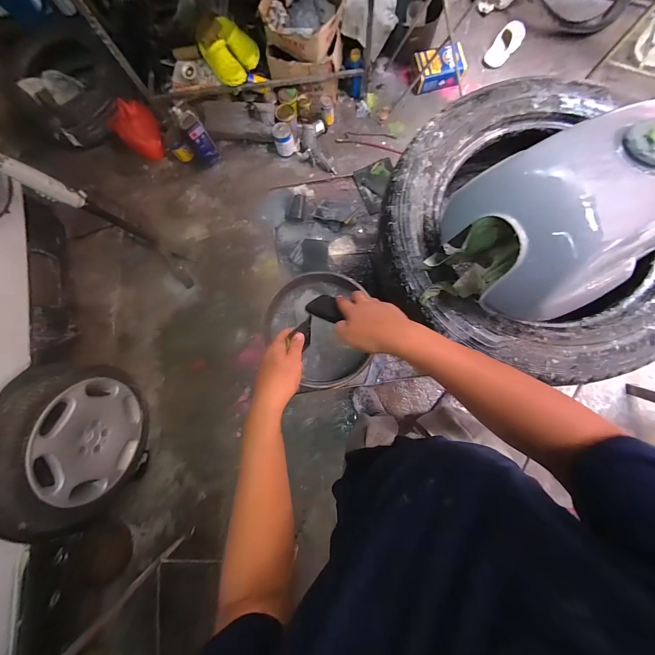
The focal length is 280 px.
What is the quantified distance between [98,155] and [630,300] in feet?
7.606

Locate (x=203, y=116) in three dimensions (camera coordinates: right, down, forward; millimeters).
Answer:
(-700, -1189, 1603)

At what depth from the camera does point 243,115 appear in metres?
1.519

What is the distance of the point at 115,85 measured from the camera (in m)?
1.563

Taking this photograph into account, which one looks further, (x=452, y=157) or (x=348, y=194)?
(x=348, y=194)

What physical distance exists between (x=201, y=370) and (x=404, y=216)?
1.382 meters

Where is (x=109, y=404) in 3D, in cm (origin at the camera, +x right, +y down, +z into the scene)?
(-100.5, 35.5, 131.3)

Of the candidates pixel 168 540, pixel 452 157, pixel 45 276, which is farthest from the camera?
pixel 168 540

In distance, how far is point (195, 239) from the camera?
1.603m

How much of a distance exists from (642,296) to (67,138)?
8.155ft

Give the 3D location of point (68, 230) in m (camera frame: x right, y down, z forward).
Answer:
(-1.332, -0.502, 1.465)

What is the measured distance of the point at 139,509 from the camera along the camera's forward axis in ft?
4.799

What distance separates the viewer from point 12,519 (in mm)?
952

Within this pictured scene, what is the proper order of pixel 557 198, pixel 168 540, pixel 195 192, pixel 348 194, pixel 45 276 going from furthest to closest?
1. pixel 195 192
2. pixel 168 540
3. pixel 45 276
4. pixel 348 194
5. pixel 557 198

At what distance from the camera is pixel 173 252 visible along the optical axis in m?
1.586

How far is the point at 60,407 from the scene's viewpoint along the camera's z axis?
110.6 cm

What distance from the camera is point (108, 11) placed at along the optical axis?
1509 millimetres

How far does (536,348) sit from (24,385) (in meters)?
1.544

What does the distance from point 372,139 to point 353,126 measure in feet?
0.436

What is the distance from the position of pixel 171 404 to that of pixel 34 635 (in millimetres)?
884

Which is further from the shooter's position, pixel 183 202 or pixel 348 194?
pixel 183 202

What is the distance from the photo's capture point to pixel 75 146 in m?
1.606

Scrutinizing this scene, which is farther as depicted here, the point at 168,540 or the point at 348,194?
the point at 168,540
